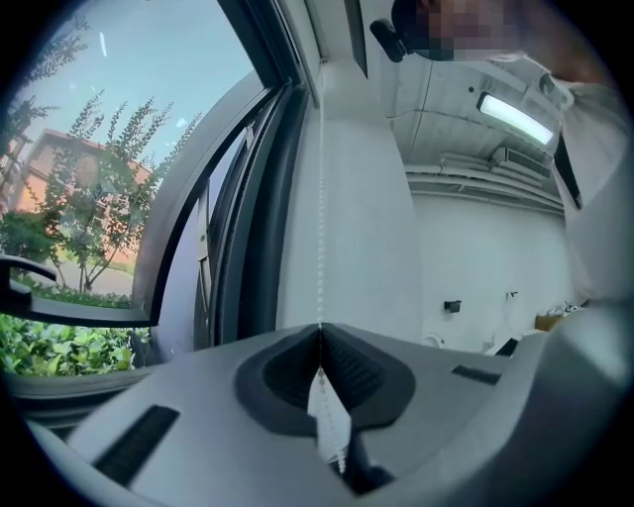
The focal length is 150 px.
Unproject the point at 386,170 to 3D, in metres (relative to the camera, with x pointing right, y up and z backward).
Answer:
(0.132, 0.158, -0.253)

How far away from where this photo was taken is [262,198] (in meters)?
0.253

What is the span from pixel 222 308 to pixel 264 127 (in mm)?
353

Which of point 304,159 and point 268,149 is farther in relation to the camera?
point 304,159

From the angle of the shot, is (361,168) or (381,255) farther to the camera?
(361,168)

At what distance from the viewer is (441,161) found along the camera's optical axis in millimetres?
1309

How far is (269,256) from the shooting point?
8.93 inches

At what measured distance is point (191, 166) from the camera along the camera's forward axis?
24.8 centimetres

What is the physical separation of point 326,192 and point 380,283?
0.614 ft

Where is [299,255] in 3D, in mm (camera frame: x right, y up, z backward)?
(-32, -6, -252)

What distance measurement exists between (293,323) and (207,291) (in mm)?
151

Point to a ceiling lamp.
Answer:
(512,116)

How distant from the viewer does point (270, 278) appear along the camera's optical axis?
0.223m

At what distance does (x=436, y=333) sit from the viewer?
1.324 metres

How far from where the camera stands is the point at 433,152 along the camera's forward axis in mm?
1400

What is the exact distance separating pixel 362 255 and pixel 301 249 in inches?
3.98

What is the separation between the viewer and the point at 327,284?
22.7 cm

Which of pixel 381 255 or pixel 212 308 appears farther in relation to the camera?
pixel 381 255
